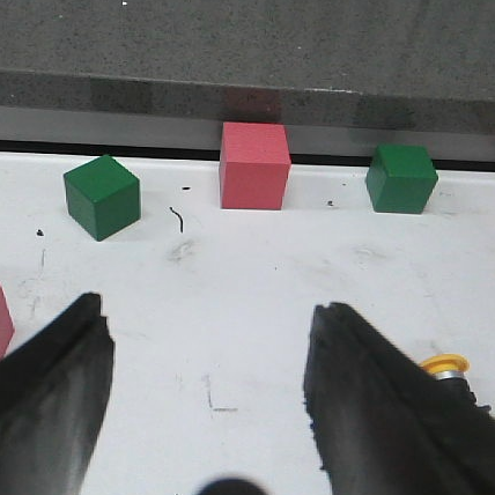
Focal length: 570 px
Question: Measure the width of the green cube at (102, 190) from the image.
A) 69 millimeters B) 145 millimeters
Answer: A

